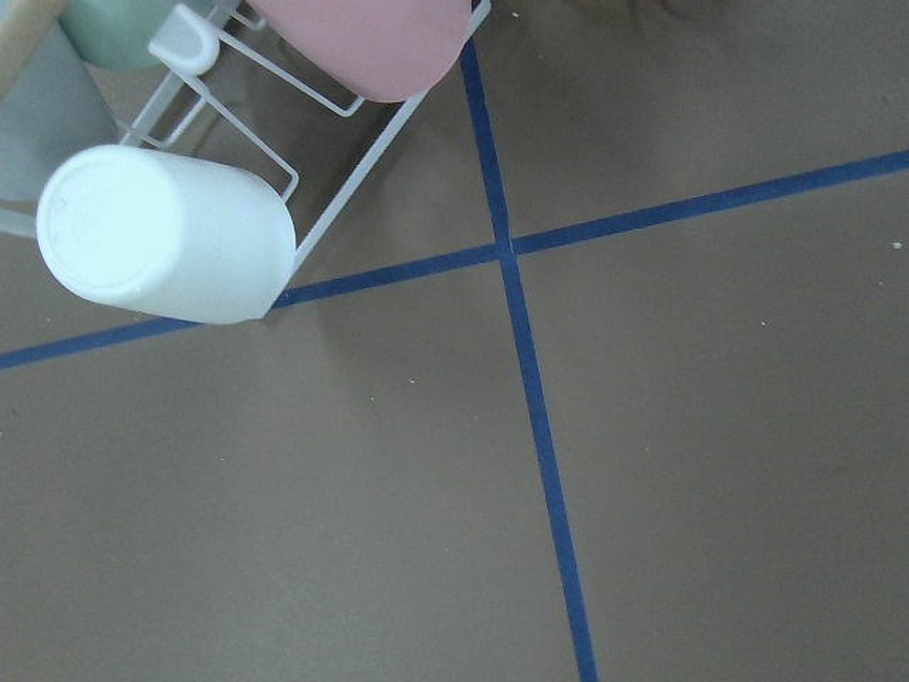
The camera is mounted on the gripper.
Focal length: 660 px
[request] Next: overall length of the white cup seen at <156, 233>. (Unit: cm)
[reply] approx. 9.7 centimeters
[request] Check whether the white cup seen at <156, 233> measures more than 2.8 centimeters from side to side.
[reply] yes
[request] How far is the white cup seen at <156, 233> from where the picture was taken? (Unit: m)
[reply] approx. 0.223 meters
